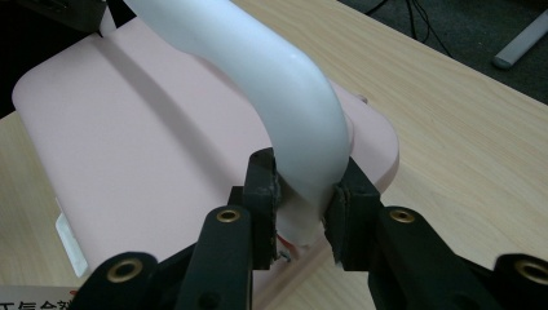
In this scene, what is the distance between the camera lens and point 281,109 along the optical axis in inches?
2.79

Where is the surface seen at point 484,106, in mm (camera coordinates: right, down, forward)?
(233, -53, 309)

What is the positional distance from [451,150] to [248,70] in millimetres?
288

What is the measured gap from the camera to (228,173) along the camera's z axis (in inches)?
4.43

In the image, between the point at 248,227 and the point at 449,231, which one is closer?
the point at 248,227

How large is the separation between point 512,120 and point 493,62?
3.507 feet

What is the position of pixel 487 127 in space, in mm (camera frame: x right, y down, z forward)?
(227, -29, 295)

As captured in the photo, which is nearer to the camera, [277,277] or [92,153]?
[277,277]

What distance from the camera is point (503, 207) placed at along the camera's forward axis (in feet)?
0.84

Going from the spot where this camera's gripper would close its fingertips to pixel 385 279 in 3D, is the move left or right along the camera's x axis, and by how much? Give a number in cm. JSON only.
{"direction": "right", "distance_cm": 1.8}

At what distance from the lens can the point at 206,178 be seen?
0.366 feet

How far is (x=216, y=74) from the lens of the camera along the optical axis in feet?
0.53

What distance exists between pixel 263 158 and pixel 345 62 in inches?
12.19

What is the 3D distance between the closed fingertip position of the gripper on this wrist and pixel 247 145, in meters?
0.03

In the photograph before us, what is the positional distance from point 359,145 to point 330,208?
4.6 centimetres

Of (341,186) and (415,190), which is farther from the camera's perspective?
(415,190)

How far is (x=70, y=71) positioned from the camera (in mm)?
170

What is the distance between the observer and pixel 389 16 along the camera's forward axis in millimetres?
1315

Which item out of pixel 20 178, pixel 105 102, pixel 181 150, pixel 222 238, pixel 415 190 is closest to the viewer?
pixel 222 238

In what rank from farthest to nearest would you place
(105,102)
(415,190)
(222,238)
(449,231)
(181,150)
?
(415,190) → (449,231) → (105,102) → (181,150) → (222,238)

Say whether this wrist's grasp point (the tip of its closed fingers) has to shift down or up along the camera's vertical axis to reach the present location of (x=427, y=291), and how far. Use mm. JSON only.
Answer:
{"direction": "down", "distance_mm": 17}

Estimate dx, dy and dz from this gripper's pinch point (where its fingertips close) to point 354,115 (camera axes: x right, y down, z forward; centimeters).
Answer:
(2.9, -2.5, 1.8)

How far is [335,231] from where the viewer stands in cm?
8.0

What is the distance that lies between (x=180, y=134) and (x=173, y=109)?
0.02 metres

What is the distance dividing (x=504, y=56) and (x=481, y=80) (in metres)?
1.05

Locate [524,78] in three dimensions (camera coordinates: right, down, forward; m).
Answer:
(0.958, -0.292, 1.067)

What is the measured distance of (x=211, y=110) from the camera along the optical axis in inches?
5.53
